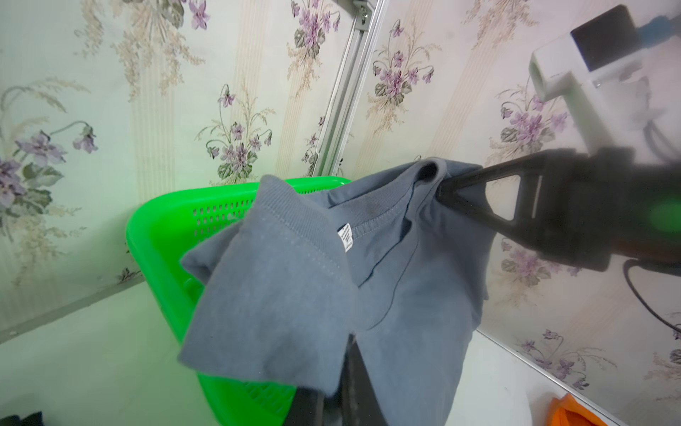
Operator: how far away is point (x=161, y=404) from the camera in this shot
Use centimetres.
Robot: 18.5 centimetres
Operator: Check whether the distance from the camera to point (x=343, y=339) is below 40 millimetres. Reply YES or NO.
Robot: NO
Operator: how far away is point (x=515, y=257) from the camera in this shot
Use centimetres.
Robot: 41.8 centimetres
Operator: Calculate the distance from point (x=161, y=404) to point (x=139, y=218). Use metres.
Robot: 0.142 metres
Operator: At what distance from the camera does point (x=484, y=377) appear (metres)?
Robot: 0.311 metres
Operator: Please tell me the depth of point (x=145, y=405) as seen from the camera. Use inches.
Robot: 7.1 inches
